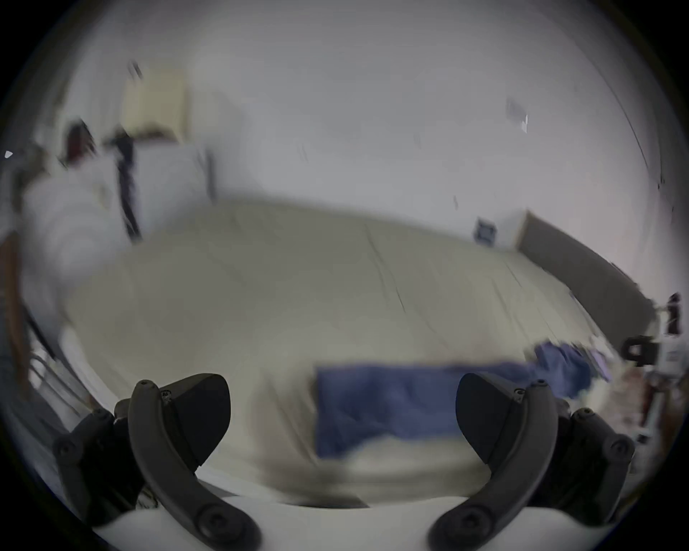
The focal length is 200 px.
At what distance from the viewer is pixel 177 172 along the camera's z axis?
2.102 ft
